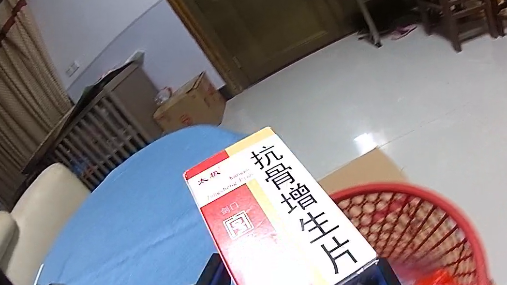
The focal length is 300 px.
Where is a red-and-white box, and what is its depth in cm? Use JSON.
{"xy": [294, 256], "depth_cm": 9.9}
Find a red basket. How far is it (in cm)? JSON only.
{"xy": [412, 228], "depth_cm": 32.3}
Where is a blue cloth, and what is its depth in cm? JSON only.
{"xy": [139, 241], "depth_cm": 41.5}
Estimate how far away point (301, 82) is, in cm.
213.3
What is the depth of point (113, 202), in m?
0.600
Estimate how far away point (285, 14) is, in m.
2.277
